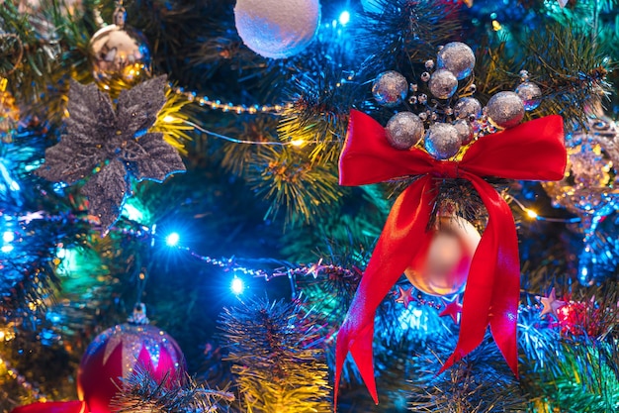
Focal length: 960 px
Measured from the camera, the closer of the glitter flower ornament seen at <112, 146> and the red ribbon tail seen at <384, 277> is the red ribbon tail.
Relative to the camera, the spot at <78, 51> sits at a depth of 0.976 m.
The distance between the lens and the red bow seen at <412, 235> is 0.755 m.
Comparing how far the pink bauble seen at <445, 258> and the blurred ornament seen at <119, 54> are from the camera, the nearer is the pink bauble.
The camera is separated from the spot at <299, 155> by 0.940 m.
